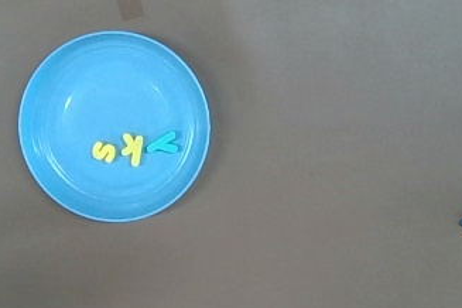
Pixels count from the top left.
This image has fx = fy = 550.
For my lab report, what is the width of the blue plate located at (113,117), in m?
0.198 metres

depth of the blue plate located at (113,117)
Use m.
0.586 metres

